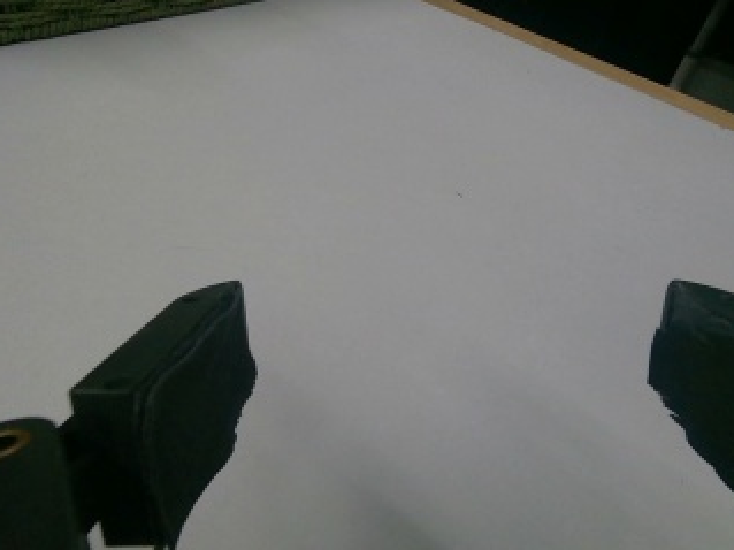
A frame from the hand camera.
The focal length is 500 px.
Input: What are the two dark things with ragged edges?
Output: Gripper fingers
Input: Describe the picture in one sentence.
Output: Two dark gripper fingers with ragged edges are held open over a mostly bare white surface, with a green textured item at the top left and a tan edge at the top right.
Input: Compared to the spot at x=408, y=518, how much farther from the lens is the spot at x=610, y=298 (millimetres)?
Output: 69 millimeters
Input: Does the point located at x=37, y=24 lie beyond 200 millimeters of the camera? Reply YES or NO.
Output: YES
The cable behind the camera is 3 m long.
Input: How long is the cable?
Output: The cable is 3 m long.
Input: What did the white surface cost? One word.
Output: Unknown
